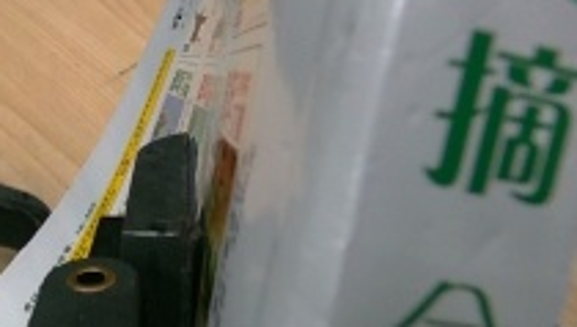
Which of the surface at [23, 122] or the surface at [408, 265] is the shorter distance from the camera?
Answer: The surface at [408, 265]
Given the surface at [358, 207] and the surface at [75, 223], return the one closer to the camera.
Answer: The surface at [358, 207]
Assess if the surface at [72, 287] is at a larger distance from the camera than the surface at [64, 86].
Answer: No
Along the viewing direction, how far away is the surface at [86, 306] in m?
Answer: Approx. 0.066 m
